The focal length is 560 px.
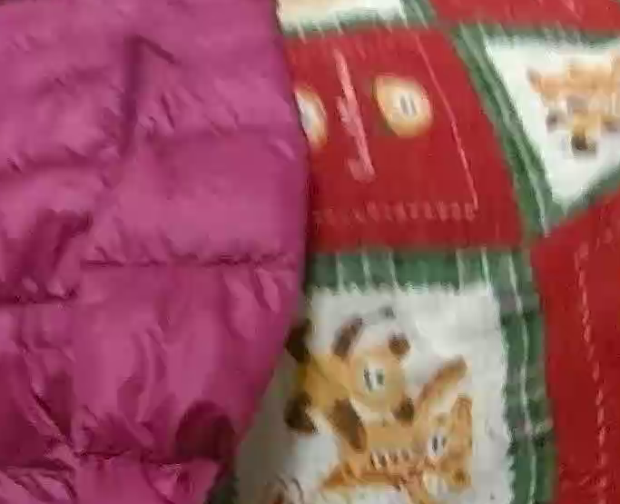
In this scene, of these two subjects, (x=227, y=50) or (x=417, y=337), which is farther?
(x=227, y=50)

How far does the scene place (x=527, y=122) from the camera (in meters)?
0.163

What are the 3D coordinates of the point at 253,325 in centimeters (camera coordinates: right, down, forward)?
(-1.2, 1.6, 11.8)

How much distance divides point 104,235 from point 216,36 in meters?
0.097

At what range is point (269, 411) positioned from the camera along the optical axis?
13.1 centimetres

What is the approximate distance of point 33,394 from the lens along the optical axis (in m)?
0.115

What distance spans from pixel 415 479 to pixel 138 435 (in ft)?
0.206

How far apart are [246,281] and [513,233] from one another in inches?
2.84

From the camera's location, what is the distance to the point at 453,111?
169 millimetres

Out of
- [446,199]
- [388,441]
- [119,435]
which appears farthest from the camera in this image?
[446,199]

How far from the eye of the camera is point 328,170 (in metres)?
0.162

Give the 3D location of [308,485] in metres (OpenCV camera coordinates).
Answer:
(0.001, 0.053, 0.121)

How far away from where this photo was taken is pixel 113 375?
0.108m

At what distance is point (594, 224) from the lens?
0.436 feet

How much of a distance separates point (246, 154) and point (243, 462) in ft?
0.266

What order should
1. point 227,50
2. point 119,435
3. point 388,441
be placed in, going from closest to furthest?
point 119,435 → point 388,441 → point 227,50

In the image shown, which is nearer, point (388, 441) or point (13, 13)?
point (388, 441)

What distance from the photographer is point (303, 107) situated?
17.7cm

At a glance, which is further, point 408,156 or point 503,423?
point 408,156

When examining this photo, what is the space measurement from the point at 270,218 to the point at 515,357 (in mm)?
67

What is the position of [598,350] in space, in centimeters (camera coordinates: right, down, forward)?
(6.6, 1.8, 11.2)

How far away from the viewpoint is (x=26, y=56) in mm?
202

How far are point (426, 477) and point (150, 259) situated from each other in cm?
8.2
